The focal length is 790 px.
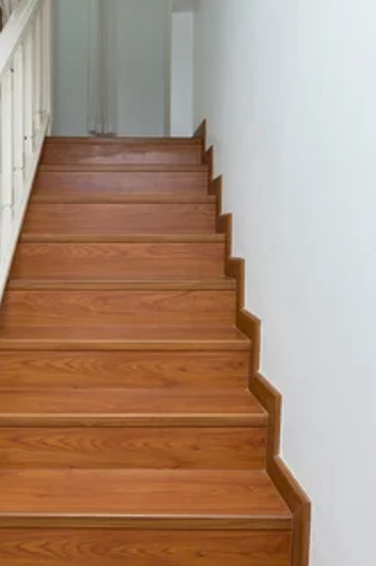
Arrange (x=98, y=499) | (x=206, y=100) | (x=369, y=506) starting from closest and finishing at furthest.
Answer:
(x=369, y=506) → (x=98, y=499) → (x=206, y=100)

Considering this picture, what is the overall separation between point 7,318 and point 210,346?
756 millimetres

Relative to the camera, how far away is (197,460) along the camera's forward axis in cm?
231

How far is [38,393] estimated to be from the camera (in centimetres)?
250

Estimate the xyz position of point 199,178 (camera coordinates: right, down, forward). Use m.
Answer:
(0.05, -0.51, 3.86)

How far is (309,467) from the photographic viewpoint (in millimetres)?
1893

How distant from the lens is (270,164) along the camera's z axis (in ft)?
7.86

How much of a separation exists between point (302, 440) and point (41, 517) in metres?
0.67

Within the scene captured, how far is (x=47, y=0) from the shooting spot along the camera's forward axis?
3.88m

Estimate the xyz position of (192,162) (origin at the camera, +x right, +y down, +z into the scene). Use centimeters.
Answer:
(2, -62, 410)

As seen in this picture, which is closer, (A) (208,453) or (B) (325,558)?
(B) (325,558)

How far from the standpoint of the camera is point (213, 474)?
2.25 metres

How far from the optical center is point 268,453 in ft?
7.46

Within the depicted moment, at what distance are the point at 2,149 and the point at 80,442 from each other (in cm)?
109

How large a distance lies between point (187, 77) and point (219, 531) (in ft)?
11.8

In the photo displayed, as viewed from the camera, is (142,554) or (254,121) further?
(254,121)

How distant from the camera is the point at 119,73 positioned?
239 inches

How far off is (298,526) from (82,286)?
1.33 metres

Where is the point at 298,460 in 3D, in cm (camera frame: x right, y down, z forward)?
(27, 44, 200)

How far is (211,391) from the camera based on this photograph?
8.39ft

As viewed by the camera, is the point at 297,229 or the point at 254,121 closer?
the point at 297,229

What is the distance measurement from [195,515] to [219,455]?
0.33 m

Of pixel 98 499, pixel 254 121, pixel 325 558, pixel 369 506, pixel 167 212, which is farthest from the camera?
pixel 167 212
